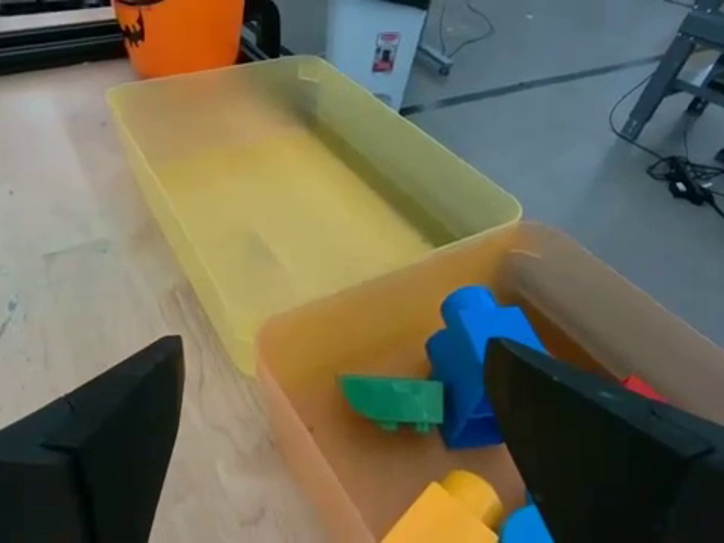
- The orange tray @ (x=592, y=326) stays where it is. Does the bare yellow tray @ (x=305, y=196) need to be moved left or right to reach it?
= right
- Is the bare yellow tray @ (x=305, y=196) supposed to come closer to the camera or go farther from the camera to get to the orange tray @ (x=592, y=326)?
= closer
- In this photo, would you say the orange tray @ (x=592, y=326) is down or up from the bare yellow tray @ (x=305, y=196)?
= down
